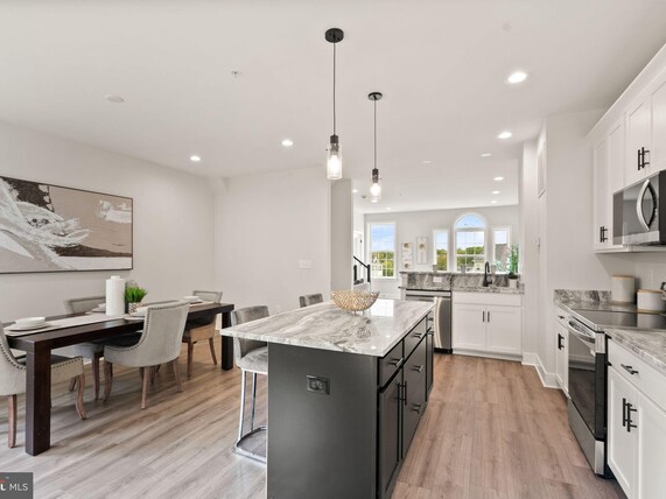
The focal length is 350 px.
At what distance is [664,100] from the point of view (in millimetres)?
1983

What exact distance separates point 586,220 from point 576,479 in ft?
7.18

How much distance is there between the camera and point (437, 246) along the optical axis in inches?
412

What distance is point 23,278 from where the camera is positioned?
11.6ft

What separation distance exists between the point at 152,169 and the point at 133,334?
8.49 ft

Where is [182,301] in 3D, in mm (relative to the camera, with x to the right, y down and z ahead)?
(-1602, 553, 3650)

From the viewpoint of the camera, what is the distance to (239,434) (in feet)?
7.69

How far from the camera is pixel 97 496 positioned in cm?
182

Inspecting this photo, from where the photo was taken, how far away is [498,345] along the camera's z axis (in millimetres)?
4411

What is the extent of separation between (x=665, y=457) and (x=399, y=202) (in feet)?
25.3

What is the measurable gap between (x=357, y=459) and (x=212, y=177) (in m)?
5.34

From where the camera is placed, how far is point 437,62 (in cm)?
244

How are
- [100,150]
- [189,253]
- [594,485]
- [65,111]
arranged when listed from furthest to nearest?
1. [189,253]
2. [100,150]
3. [65,111]
4. [594,485]

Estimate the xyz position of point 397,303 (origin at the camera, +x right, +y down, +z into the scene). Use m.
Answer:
(0.57, 0.48, 3.09)

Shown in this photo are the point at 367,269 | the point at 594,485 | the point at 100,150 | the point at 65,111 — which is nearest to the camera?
the point at 594,485

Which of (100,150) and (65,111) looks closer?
(65,111)

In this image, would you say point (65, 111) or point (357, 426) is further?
point (65, 111)

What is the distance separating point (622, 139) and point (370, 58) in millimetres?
1905

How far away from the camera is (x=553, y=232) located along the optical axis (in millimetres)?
3321

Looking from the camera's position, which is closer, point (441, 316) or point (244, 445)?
point (244, 445)

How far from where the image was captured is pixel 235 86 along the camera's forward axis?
2.77 m

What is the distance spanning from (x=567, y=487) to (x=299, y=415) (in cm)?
158

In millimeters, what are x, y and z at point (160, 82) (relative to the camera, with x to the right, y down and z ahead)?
(-1346, -1303, 2670)
